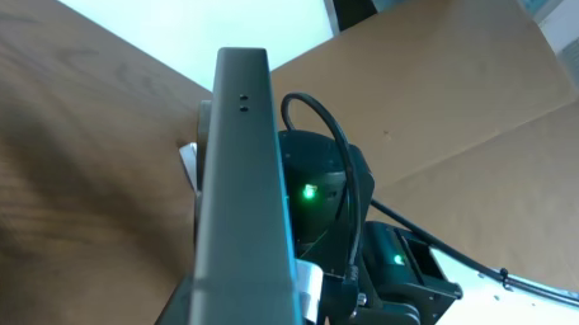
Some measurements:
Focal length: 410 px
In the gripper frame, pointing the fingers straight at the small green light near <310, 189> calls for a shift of 3.9 cm right and 5.5 cm down.
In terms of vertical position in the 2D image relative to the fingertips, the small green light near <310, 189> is further up.
